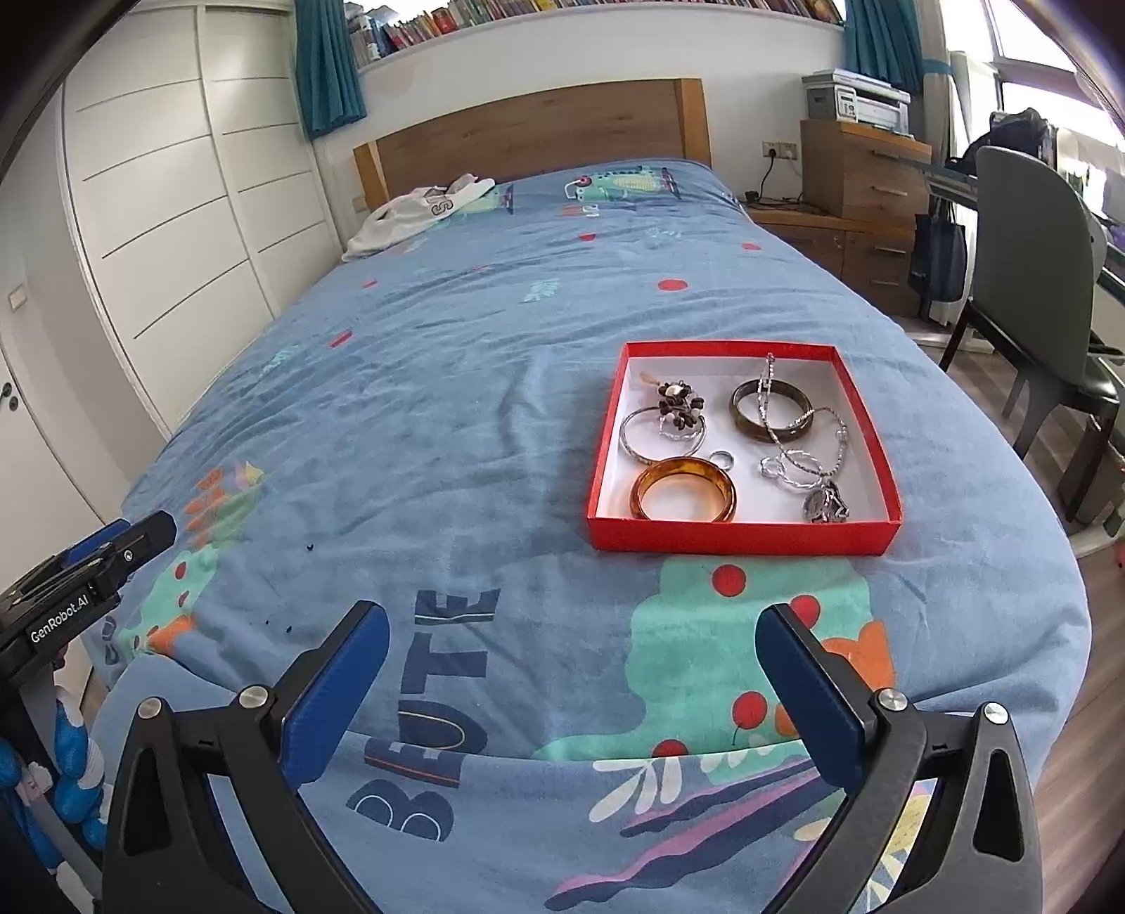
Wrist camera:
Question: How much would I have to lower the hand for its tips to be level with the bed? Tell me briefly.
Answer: I'd estimate 115 mm.

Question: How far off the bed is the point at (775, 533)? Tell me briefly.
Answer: It's 24 mm up.

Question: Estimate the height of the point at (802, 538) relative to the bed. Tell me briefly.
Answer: Its height is 21 mm.

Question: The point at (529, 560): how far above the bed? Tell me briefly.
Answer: It's 0 mm up.

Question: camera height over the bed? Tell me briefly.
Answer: It's 232 mm up.

